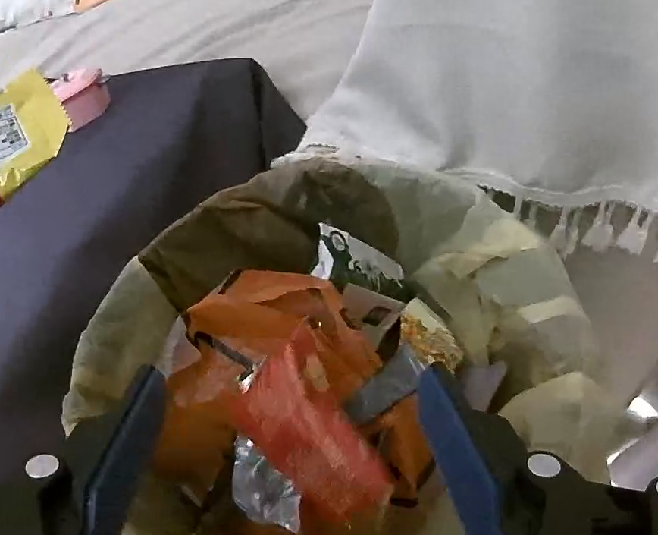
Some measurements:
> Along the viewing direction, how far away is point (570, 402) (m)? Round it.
About 0.14 m
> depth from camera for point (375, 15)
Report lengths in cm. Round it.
About 25 cm
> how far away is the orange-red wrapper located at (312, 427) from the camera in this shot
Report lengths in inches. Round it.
About 6 in
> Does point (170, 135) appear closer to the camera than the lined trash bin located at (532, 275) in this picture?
Nope
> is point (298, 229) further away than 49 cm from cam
Nope
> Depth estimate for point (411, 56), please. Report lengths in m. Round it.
About 0.25 m
